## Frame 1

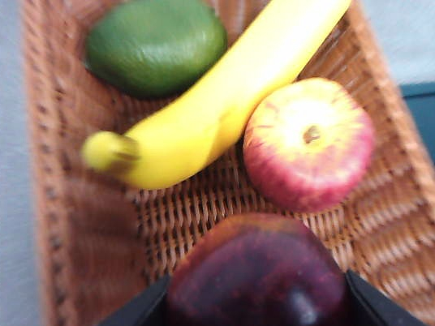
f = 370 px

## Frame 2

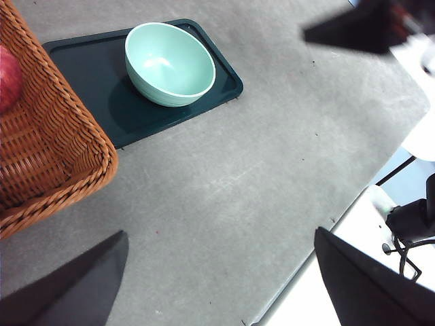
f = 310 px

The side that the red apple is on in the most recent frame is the left.
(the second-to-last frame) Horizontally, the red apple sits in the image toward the right.
